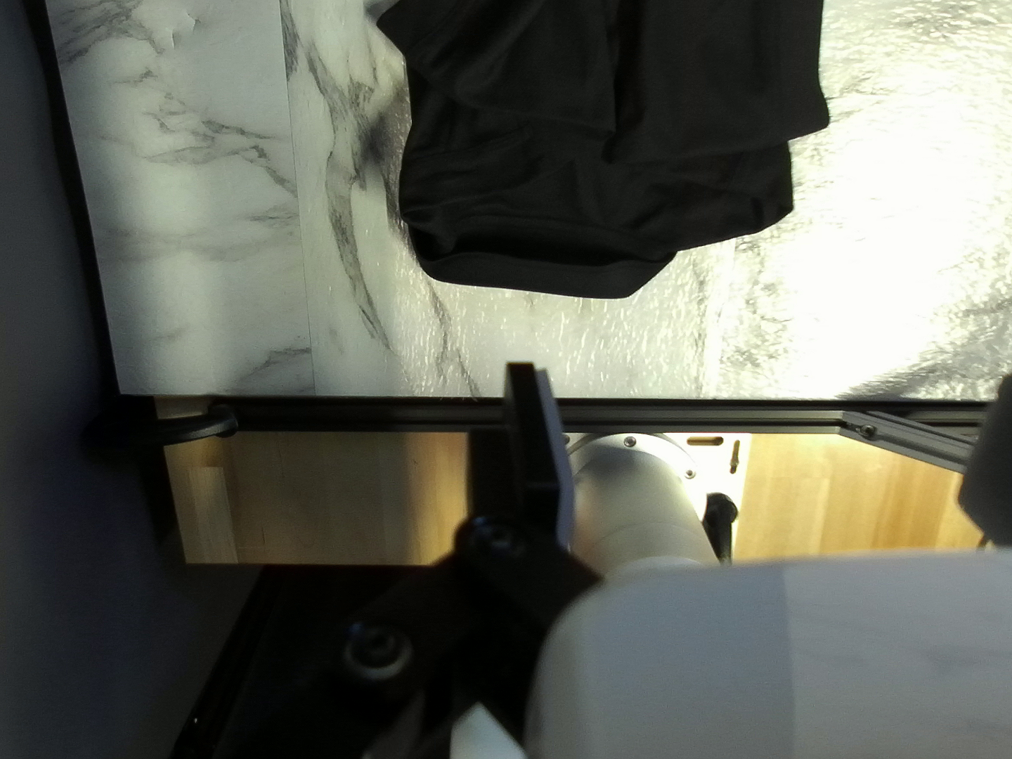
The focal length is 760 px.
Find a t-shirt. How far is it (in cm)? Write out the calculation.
Location: (613, 112)
Opposite edges: (404, 148), (787, 148)
Apparent span = 787 − 404 = 383 px
True span ≈ 24.8 cm
Depth = focal length × true span ÷ apparent span = 760 × 24.8 ÷ 383 = 49.2 cm
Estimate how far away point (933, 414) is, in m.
0.565
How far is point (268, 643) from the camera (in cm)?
91.5
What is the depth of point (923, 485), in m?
0.599
